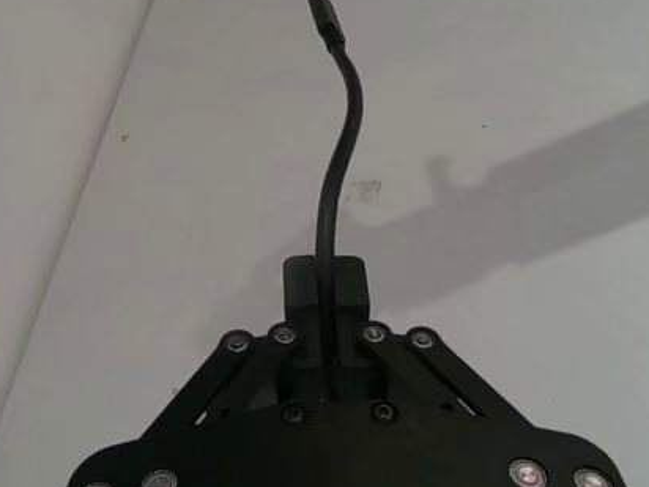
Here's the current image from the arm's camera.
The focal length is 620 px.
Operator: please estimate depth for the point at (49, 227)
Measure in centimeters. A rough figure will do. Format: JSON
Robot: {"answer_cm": 61}
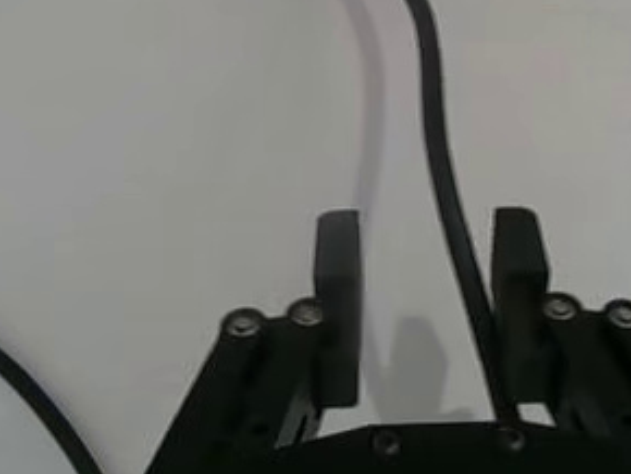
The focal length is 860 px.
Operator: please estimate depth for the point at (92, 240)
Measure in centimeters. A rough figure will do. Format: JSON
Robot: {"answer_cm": 28}
